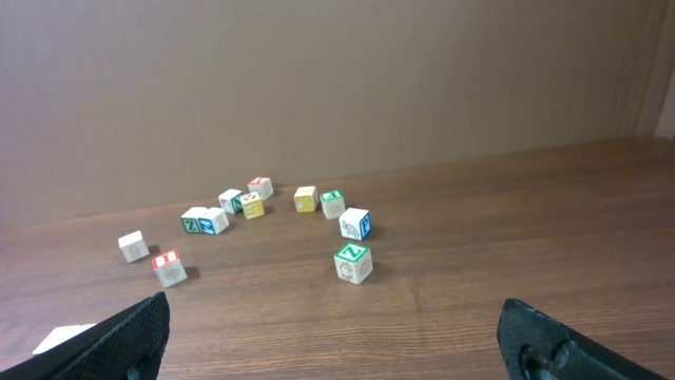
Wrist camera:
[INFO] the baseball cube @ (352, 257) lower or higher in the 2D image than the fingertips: higher
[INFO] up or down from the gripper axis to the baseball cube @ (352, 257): down
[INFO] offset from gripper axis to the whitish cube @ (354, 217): 2.4 cm right, 14.7 cm down
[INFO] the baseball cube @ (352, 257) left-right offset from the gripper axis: 1.8 cm right
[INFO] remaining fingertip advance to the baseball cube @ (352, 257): 23.5 cm
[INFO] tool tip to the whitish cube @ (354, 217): 35.0 cm
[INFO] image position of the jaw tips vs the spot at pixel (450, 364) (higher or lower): higher
